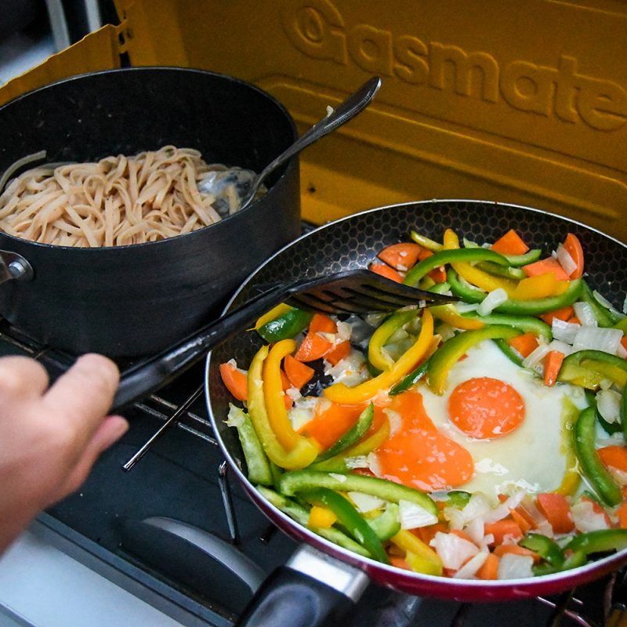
how far is it the pasta in pot at (109, 201) to the fried egg at (485, 430)
I need it in centimeters. No need to be exact. Spell it out.
Answer: twenty-eight centimetres
Which one is farther, camera-wise: the pasta in pot or the metal spatula?
Answer: the pasta in pot
The green bell pepper slice at (355, 484) is how far from the camera in centimeters? No need to be exact. Spell it out.
Answer: fifty-four centimetres
